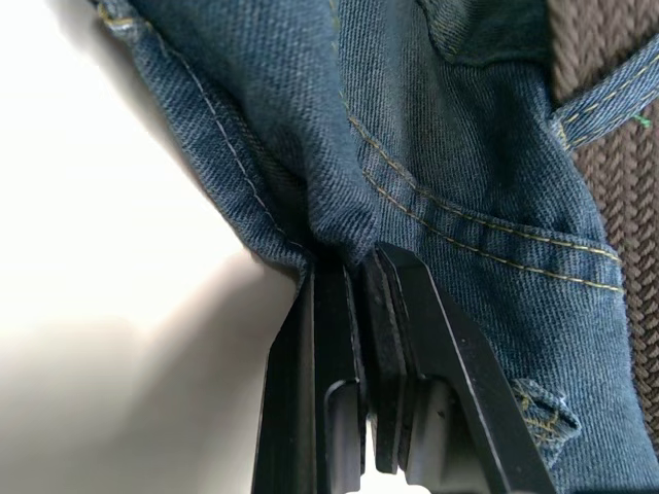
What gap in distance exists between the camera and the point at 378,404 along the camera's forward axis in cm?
6.2

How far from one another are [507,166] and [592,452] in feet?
0.22

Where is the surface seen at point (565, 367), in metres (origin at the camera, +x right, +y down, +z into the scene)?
(0.052, 0.027, 0.087)

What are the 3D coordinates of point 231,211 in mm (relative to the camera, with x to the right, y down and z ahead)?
(-20, -7, 86)

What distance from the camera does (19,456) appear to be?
63 millimetres

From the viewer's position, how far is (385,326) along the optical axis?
65 millimetres

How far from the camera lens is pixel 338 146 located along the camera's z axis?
7.4cm

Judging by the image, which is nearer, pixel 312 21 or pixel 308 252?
pixel 312 21

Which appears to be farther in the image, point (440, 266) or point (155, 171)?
point (440, 266)

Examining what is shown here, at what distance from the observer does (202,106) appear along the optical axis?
7.7 centimetres

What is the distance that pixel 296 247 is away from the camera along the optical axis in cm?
9.0

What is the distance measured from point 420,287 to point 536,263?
0.125 feet

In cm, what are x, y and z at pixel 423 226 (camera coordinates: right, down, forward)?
(2.6, -0.4, 10.8)

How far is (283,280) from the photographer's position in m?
0.10

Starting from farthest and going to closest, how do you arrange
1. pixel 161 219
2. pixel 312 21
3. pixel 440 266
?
pixel 440 266, pixel 161 219, pixel 312 21

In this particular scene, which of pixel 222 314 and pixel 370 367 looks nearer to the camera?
pixel 370 367

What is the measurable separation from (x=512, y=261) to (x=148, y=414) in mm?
83

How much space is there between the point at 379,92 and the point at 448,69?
0.079 feet

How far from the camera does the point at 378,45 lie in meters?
0.11

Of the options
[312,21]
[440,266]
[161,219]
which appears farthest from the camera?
[440,266]

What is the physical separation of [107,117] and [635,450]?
0.13 meters

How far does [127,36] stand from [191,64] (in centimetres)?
1.1

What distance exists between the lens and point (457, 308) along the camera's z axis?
0.07 metres
